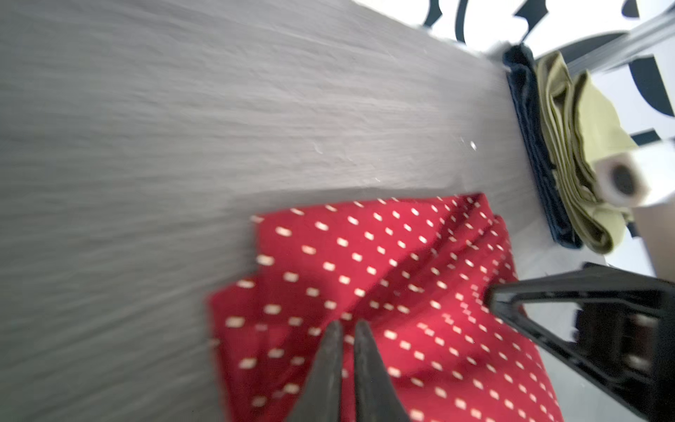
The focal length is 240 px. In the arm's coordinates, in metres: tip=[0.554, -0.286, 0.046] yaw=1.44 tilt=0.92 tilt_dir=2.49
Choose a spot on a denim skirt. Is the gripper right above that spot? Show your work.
Denim skirt: pixel (529, 138)
Spot straight below the gripper: (317, 329)
Gap right in the picture ≈ 0.307 m
Gap up in the picture ≈ 0.188 m
Picture right, in the arm's axes = (cos(yaw), sin(yaw)) = (cos(1.44), sin(1.44)) = (0.130, 0.991)
Picture up, in the arm's axes = (-sin(yaw), cos(yaw)) = (-0.991, 0.130)
Move = gap right · picture right + gap up · picture up = 0.307 · (0.130, 0.991) + 0.188 · (-0.991, 0.130) = (-0.146, 0.329) m
Target = tip + move = (0.554, -0.286) + (-0.146, 0.329) = (0.408, 0.043) m
Distance to move = √((-0.146)² + 0.329²) = 0.360 m
Lined up (within 0.02 m)? 0.360 ≥ 0.02, so no
